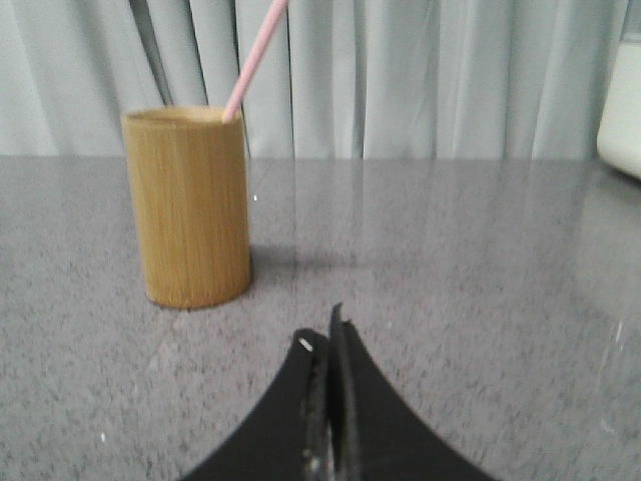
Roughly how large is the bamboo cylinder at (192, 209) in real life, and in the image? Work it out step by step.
Physical size ≈ 15.2 cm
Opposite edges: (180, 108), (205, 305)
Size in the image = √((205 − 180)² + (305 − 108)²) = 199 px
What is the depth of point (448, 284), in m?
0.389
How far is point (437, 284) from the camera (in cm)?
39.0
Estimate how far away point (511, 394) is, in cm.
27.2
